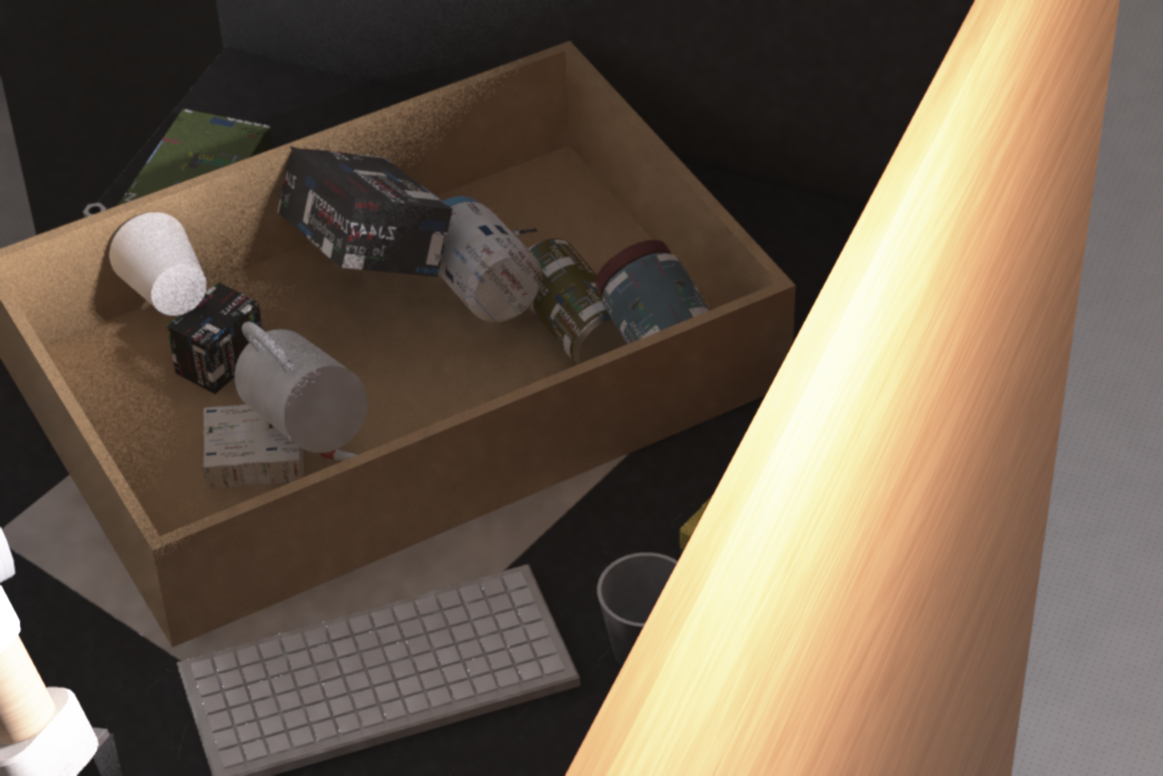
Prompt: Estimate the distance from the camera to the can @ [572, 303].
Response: Approximately 2.43 meters.

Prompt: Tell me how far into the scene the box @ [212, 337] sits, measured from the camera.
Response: Approximately 2.42 meters.

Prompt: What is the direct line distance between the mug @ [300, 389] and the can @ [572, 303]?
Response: Approximately 0.29 meters.

